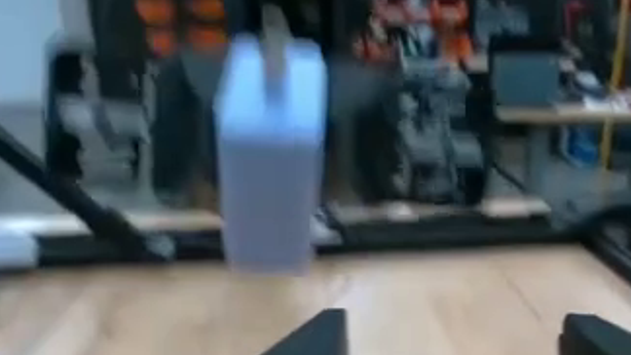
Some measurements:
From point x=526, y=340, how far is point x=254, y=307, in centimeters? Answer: ~24.6 cm
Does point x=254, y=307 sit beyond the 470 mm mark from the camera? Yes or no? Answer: yes
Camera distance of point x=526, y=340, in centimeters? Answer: ~49.8 cm
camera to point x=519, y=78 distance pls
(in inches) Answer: ~86.0 in
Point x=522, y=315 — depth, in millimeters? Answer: ~541 mm
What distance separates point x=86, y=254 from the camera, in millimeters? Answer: ~683 mm
